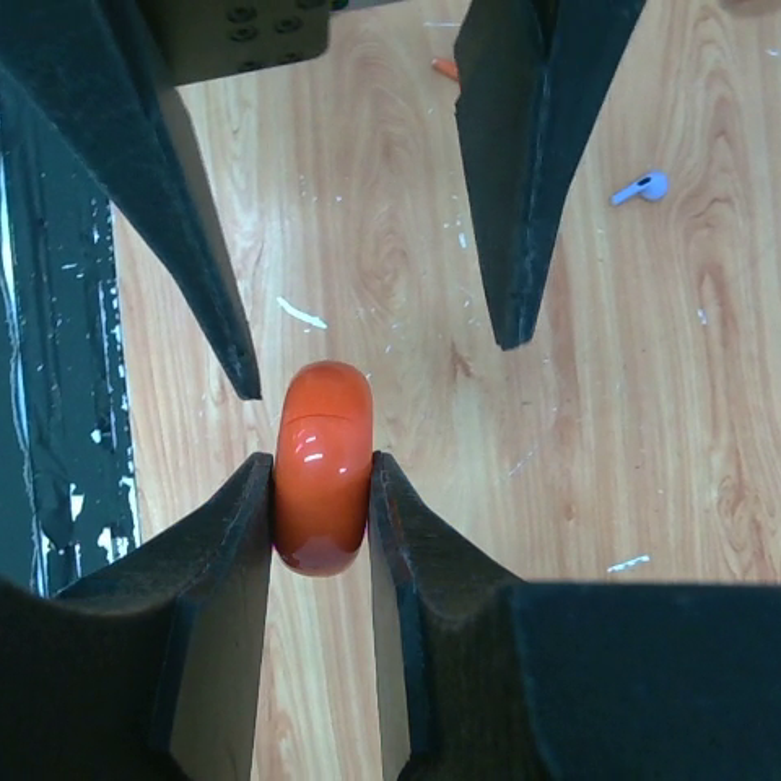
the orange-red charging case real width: 1.9 cm
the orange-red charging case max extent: 4.6 cm
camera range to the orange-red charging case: 12.4 cm
